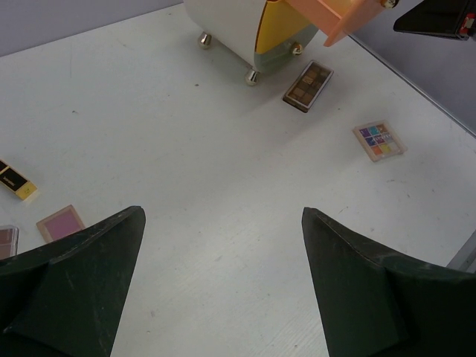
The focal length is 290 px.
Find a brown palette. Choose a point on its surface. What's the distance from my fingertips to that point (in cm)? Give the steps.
Where the fingertips would meet: pixel (221, 214), depth ≈ 14.9 cm
Brown palette: pixel (301, 96), depth ≈ 53.8 cm
Ahead = object depth - fingertip depth = 53.8 - 14.9 = 38.9 cm
Right of the fingertips ≈ 13.3 cm
Down from the fingertips ≈ -17.4 cm
Straight-line distance = √(ahead² + right² + down²) = √(38.9² + 13.3² + (-17.4)²) = 44.6 cm
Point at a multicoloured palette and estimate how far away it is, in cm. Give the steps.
Pixel: (381, 143)
Edges: (369, 123), (390, 155)
Apparent size = √((390 - 369)² + (155 - 123)²) = 38 px
Actual size ≈ 7.0 cm
Depth = focal length · actual size / apparent size = 290 · 7.0 / 38 = 53.4 cm
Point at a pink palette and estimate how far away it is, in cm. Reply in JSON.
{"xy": [63, 223], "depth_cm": 37.3}
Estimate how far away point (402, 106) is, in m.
0.575
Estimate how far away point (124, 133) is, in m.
0.454
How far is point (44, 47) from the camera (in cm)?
51.2
